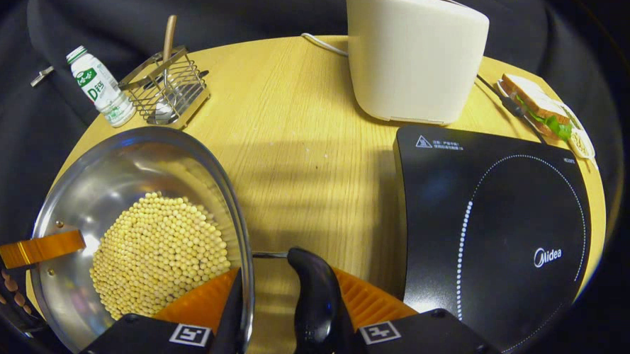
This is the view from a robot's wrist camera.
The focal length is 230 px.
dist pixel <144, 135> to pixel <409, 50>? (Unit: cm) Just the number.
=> 25.3
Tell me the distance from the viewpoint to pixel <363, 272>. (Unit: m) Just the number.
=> 0.164
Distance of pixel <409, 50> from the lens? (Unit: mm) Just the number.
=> 161
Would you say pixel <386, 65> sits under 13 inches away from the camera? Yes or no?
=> yes
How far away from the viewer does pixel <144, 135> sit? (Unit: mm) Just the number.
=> 161
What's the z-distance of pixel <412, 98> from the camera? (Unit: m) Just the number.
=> 0.208
